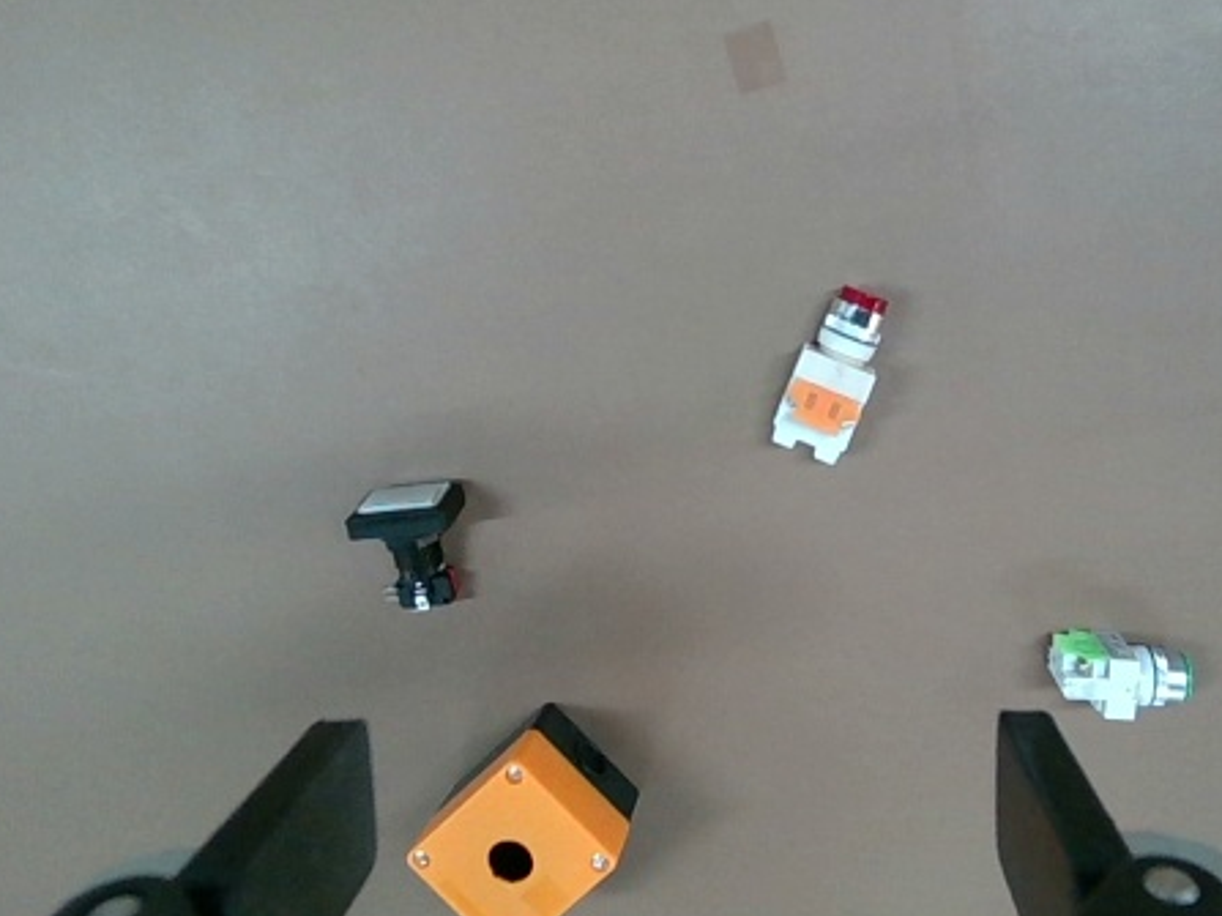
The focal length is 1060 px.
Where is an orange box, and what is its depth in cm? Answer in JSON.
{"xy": [526, 835], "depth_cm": 49.1}
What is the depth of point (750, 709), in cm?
54.7
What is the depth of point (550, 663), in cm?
55.1
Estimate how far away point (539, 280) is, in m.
0.526
